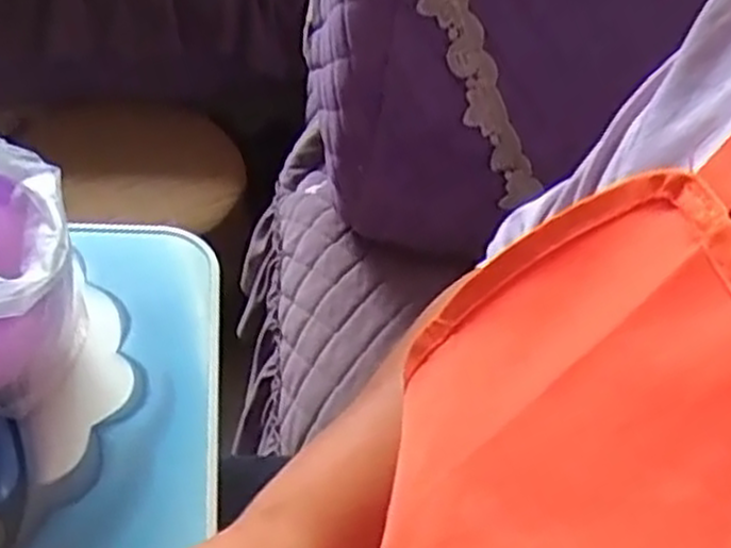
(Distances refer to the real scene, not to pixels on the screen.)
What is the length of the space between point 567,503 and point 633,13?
379mm

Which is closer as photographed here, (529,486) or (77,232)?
(529,486)

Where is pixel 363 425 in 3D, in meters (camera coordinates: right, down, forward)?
(-0.001, 0.060, 0.330)

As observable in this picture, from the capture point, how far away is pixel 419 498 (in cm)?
23.7

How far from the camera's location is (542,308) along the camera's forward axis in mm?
237

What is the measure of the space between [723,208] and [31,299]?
300 millimetres

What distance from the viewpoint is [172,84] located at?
97.3 centimetres

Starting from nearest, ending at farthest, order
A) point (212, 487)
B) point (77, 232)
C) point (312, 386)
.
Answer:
point (212, 487), point (77, 232), point (312, 386)

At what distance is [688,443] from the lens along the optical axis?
0.186m

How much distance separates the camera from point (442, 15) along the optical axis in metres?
0.504

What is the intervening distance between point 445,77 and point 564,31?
0.244 feet

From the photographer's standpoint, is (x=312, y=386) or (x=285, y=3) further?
(x=285, y=3)

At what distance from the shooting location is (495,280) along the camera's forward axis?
0.255m

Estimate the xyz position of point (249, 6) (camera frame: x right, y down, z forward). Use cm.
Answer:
(-12.6, -28.8, 90.2)

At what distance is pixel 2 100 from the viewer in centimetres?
102.3

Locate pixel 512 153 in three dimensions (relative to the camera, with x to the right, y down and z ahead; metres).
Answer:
(0.095, -0.078, 0.561)

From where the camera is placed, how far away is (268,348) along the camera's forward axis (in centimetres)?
68.4

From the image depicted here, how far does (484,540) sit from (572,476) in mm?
27

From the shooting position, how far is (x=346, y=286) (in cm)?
64.9

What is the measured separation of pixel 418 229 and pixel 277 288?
5.98 inches

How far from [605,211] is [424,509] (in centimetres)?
9.5

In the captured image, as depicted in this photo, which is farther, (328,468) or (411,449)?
(328,468)

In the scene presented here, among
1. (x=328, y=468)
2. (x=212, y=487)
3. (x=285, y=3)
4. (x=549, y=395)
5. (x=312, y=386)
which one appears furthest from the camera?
(x=285, y=3)
